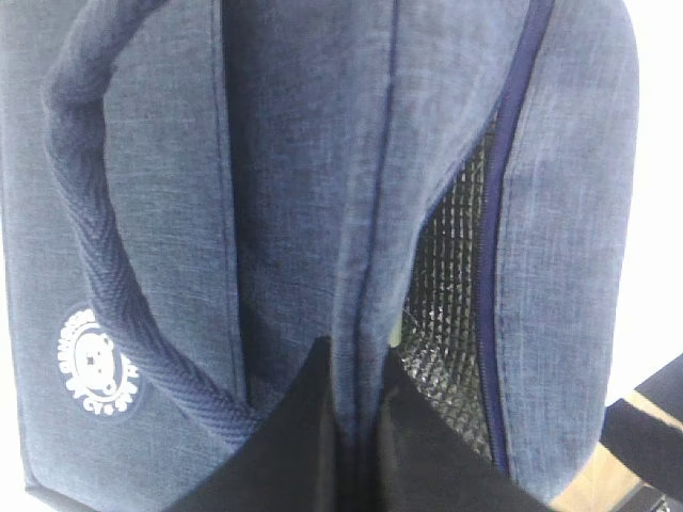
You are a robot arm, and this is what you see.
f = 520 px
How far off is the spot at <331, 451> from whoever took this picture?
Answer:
77 millimetres
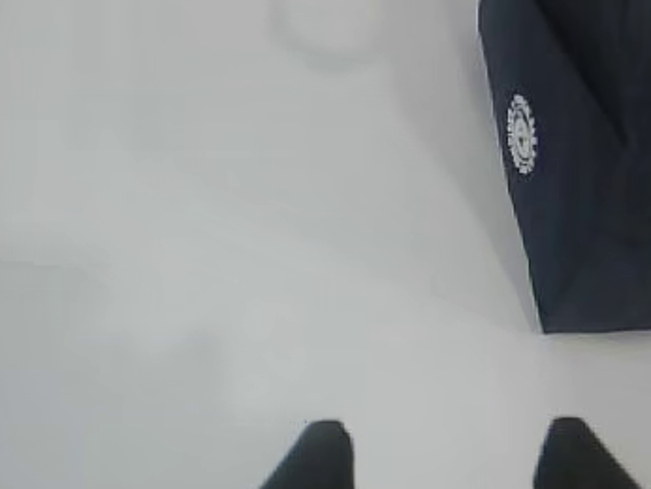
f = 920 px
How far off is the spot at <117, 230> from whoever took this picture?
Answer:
466 millimetres
